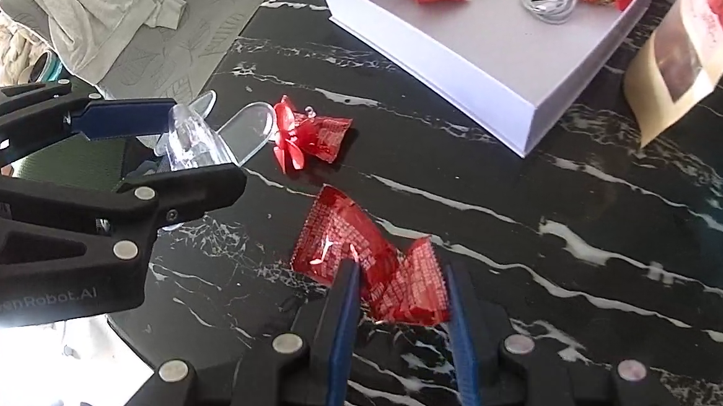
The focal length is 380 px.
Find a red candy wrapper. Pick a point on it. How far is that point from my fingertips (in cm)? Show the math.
Where the fingertips would meet: at (402, 275), depth ~ 12.9 cm
Red candy wrapper: at (303, 135), depth ~ 26.6 cm
Ahead = object depth - fingertip depth = 26.6 - 12.9 = 13.7 cm
Right of the fingertips ~ -7.0 cm
Down from the fingertips ~ -6.2 cm
Distance = sqrt(ahead**2 + right**2 + down**2) = sqrt(13.7**2 + (-7.0)**2 + (-6.2)**2) = 16.6 cm
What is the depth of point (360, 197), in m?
0.258
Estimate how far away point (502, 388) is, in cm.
6.8
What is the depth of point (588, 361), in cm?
18.8
